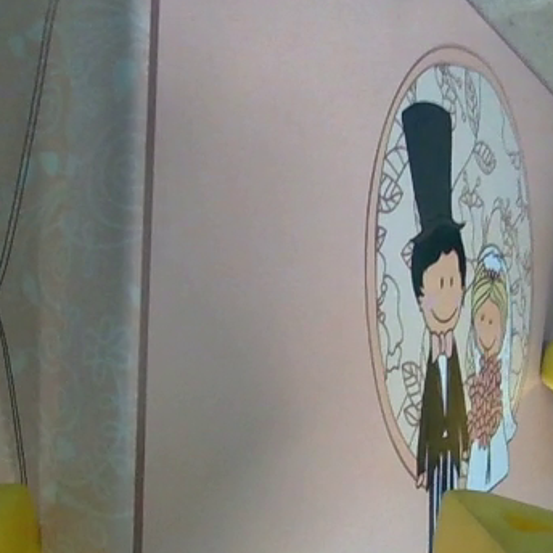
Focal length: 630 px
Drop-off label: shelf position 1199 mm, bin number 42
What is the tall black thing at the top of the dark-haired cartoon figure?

A top hat

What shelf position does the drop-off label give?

The label gives a shelf position of 1199 mm.

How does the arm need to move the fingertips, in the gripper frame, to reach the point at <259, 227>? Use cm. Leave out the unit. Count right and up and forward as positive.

(0.3, 3.7, 2.4)

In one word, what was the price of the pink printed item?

Unknown

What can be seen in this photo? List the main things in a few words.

Pink printed surface, cartoon couple, yellow gripper parts

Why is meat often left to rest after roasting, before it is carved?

Resting helps the meat hold on to its juices when it is cut.

